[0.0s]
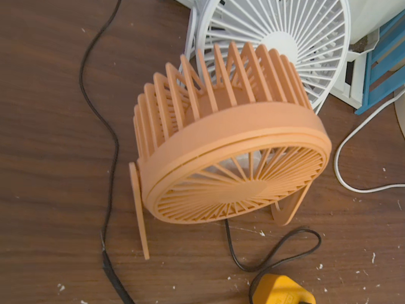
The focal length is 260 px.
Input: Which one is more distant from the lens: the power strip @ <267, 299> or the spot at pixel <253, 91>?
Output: power strip @ <267, 299>
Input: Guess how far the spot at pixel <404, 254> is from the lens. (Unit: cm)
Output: 29
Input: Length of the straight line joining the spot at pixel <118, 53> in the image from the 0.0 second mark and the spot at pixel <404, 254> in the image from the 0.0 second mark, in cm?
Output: 42
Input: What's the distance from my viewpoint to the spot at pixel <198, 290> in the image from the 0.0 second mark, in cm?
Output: 24
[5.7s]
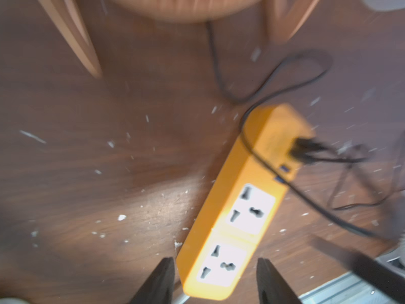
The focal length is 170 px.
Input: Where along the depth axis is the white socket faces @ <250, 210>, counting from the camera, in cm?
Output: 14
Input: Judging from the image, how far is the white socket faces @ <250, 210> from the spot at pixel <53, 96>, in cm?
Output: 16
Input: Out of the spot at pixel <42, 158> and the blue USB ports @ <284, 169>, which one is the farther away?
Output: blue USB ports @ <284, 169>
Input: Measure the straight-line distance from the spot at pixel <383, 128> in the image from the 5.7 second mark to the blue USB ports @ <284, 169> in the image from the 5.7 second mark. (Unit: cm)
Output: 19
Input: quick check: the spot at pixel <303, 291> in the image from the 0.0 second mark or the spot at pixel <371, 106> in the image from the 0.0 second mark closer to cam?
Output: spot at pixel <303, 291> in the image from the 0.0 second mark
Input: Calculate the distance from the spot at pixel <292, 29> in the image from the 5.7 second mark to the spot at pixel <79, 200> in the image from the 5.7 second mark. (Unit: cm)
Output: 19
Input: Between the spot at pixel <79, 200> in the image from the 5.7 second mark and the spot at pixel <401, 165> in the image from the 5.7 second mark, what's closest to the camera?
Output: spot at pixel <79, 200> in the image from the 5.7 second mark
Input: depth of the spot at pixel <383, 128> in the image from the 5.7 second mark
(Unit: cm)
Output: 22
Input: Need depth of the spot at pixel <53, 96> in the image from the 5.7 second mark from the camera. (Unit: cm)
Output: 12
